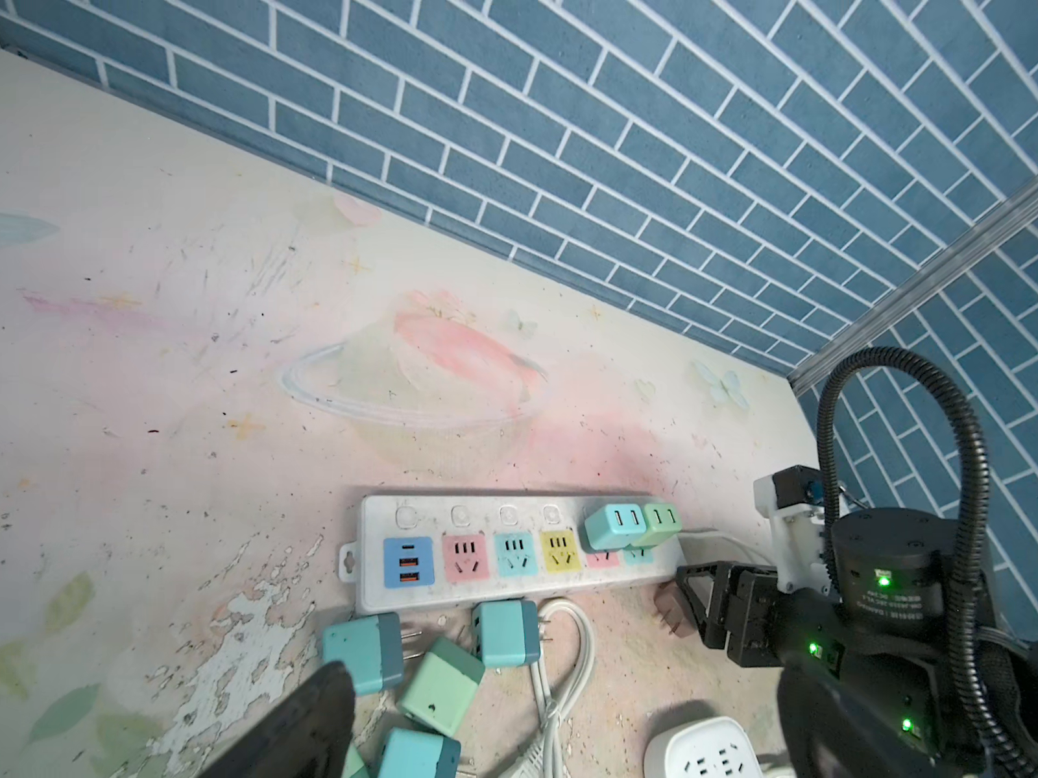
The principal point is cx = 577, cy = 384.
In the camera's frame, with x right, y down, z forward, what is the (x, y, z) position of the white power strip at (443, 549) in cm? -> (-9.1, 8.9, 33.4)
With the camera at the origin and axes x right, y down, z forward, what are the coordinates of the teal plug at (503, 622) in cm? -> (-4.4, 13.9, 33.0)
